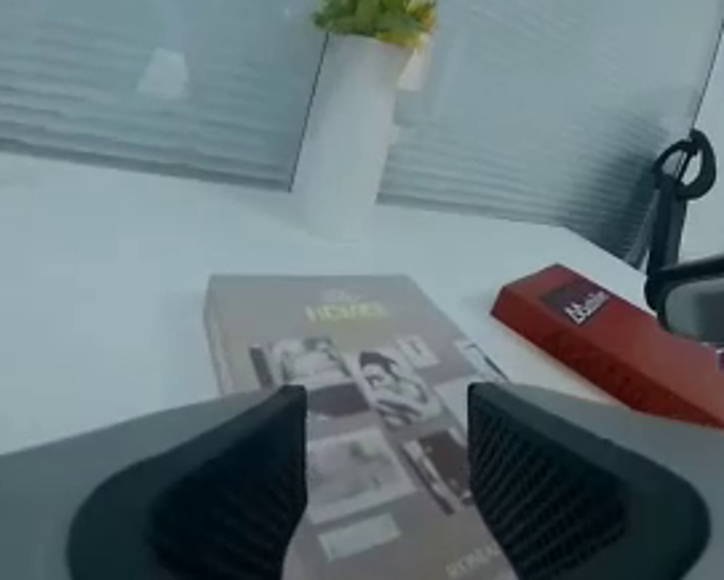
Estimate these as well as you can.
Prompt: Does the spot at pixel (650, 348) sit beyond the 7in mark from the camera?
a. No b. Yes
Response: b.

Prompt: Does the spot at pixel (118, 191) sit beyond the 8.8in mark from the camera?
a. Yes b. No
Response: a.

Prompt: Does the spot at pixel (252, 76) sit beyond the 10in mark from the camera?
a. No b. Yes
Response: b.

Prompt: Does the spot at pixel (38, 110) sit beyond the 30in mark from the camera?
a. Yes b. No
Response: b.

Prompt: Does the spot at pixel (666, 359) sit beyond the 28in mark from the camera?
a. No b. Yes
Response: a.

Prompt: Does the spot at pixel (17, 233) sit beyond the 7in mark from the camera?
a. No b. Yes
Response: b.

